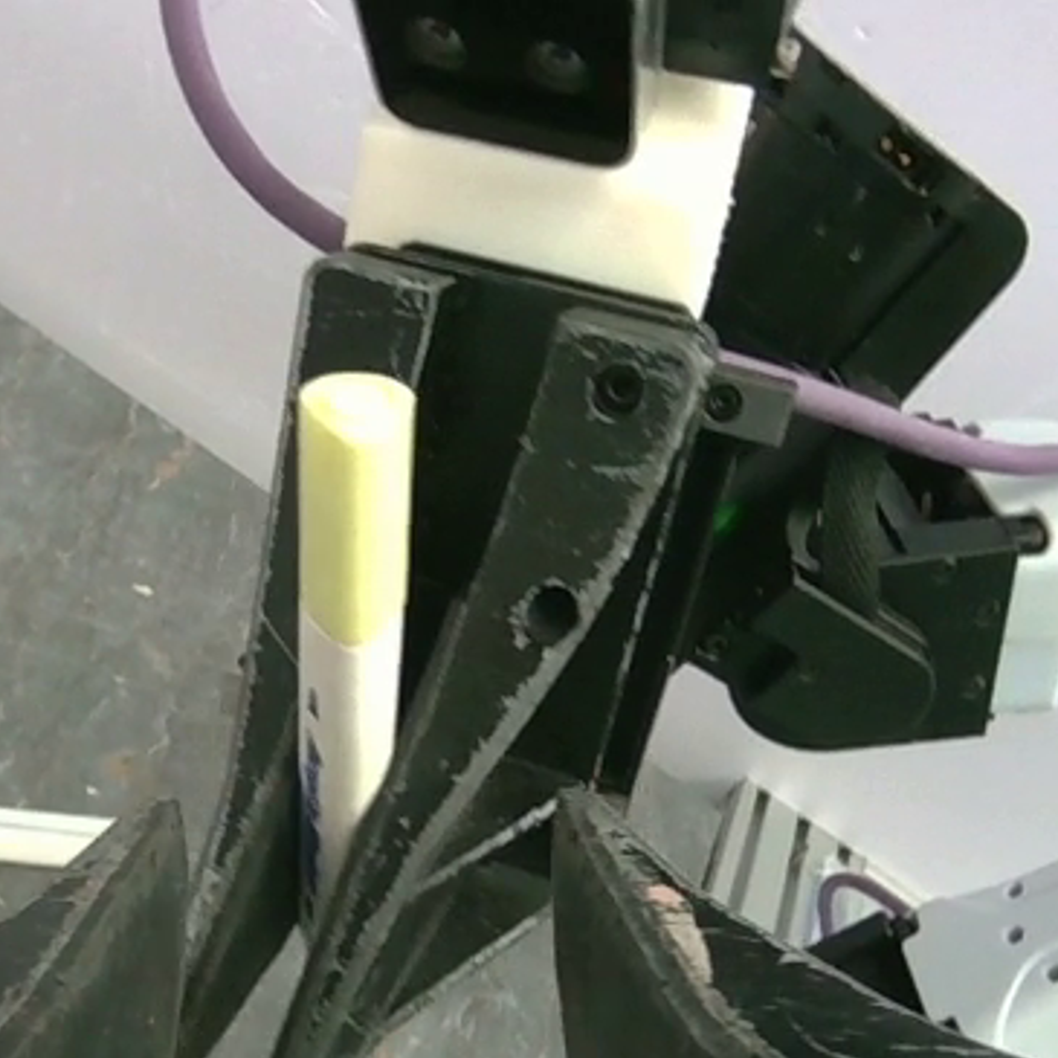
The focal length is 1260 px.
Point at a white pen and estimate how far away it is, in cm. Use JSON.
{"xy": [352, 404], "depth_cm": 13.1}
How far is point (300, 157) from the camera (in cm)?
70.4
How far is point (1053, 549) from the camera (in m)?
0.286
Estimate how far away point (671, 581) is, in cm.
21.0
